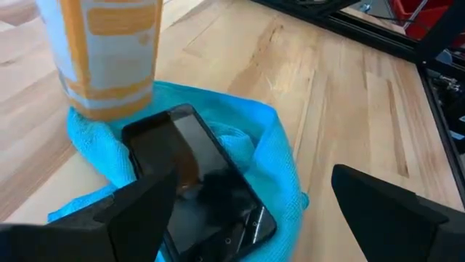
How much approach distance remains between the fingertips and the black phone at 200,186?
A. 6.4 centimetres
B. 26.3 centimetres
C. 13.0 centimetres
A
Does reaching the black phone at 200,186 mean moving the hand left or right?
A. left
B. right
A
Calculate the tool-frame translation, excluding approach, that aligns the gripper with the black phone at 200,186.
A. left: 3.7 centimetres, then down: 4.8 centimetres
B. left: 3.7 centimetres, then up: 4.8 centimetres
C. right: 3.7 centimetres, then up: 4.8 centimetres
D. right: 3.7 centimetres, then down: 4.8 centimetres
A
